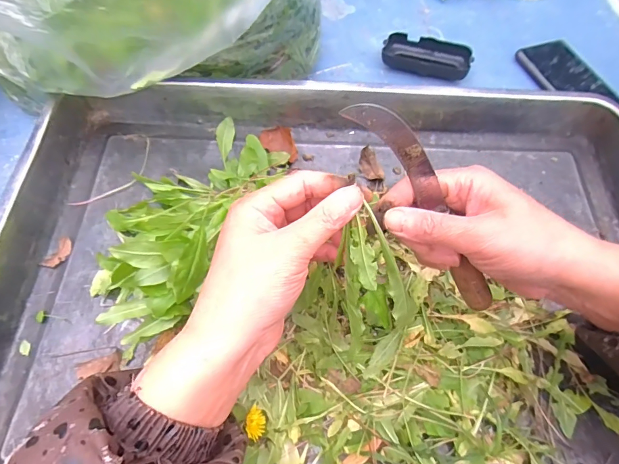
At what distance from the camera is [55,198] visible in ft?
1.282

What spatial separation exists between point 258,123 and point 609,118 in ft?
1.213

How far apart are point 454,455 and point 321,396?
105mm

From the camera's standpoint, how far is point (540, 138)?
0.423 meters

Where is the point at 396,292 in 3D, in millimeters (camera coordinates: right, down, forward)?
(60, 42, 268)

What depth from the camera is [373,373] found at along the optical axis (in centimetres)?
30.7

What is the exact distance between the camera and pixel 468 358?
1.030ft

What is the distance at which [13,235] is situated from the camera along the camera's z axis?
0.361m

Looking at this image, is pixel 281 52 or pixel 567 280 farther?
pixel 281 52

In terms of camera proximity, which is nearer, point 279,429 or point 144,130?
point 279,429

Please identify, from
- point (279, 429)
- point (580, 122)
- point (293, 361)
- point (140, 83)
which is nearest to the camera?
point (279, 429)

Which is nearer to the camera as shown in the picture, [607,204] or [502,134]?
[607,204]

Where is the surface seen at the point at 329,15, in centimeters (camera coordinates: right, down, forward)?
(3.0, -31.4, 57.2)

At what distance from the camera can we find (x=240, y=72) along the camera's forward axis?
42.3 centimetres

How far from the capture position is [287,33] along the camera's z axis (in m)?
0.416

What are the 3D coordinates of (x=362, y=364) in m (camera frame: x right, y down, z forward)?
(0.042, 0.106, 0.313)

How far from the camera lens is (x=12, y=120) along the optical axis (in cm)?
47.9

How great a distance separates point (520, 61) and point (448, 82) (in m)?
0.102

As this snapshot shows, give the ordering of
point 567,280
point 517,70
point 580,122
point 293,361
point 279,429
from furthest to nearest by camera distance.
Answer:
1. point 517,70
2. point 580,122
3. point 293,361
4. point 279,429
5. point 567,280

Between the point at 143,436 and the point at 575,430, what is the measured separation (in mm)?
306

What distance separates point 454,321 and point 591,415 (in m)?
0.123

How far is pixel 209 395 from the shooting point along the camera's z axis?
0.212 metres

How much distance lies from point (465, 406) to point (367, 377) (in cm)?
7.6
